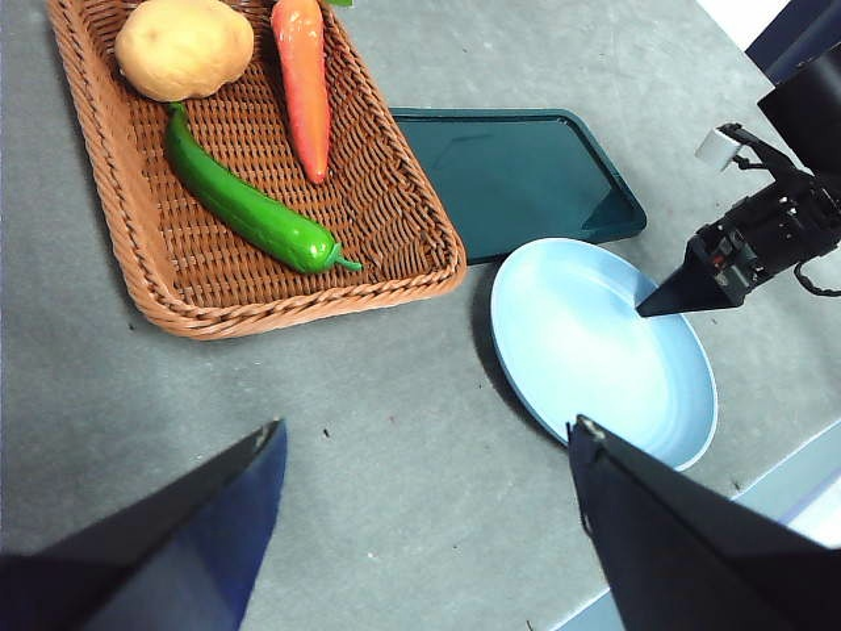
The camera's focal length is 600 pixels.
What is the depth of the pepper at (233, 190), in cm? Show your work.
True span ≈ 13.8 cm
Edges: (167, 133), (326, 271)
Span in pixels = √((326 - 167)² + (271 - 133)²) = 211 px
Depth = focal length · true span / span in pixels = 600 · 13.8 / 211 = 39.2 cm
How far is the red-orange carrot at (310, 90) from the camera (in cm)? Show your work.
True span ≈ 2.9 cm
Edges: (285, 93), (326, 89)
Span in pixels = √((326 - 285)² + (93 - 89)²) = 41 px
Depth = focal length · true span / span in pixels = 600 · 2.9 / 41 = 42.4 cm
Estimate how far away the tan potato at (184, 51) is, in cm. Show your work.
True span ≈ 9.1 cm
Edges: (114, 51), (254, 51)
Span in pixels = 254 - 114 = 140 px
Depth = focal length · true span / span in pixels = 600 · 9.1 / 140 = 39.0 cm
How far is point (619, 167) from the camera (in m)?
0.614
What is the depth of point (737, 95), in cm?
83.5
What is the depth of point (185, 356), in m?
0.328
